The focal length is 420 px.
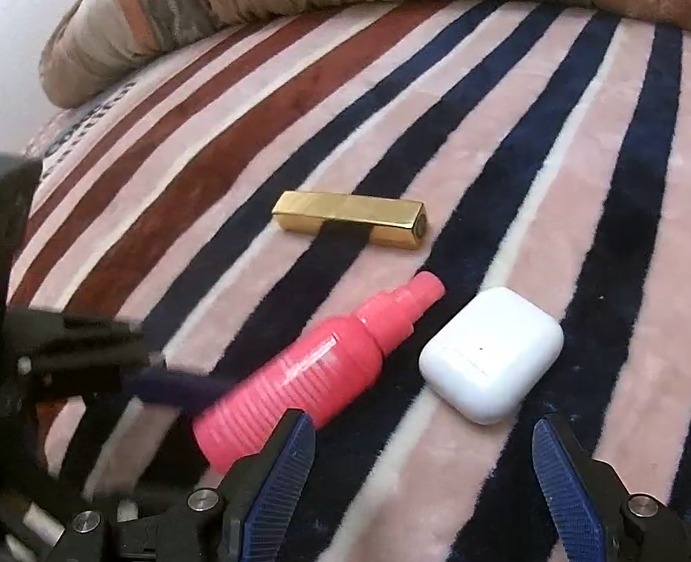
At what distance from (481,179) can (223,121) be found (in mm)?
264

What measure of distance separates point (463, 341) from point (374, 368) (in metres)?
0.036

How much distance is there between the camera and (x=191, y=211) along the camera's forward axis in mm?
296

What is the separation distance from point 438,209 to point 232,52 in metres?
0.459

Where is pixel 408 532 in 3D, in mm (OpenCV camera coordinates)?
(20, 89, 131)

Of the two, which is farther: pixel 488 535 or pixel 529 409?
pixel 529 409

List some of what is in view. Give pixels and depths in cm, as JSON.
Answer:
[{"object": "gold bar", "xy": [353, 216], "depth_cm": 21.6}, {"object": "pink bottle", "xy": [316, 372], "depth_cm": 15.5}, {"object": "white case", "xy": [492, 355], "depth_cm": 14.7}]

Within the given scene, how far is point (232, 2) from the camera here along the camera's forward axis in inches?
21.23

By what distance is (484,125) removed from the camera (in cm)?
25.5

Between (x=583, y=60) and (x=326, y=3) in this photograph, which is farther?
(x=326, y=3)

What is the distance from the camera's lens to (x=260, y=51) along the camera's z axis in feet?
1.575

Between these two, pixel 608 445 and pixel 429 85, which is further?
pixel 429 85

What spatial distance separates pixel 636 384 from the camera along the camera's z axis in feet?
0.430

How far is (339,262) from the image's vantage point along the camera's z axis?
0.220m

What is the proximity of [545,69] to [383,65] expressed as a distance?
147 millimetres

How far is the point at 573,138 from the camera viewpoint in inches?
8.81

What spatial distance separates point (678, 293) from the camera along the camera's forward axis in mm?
145

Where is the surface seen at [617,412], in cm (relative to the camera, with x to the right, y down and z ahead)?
(10.0, 4.8, 12.8)
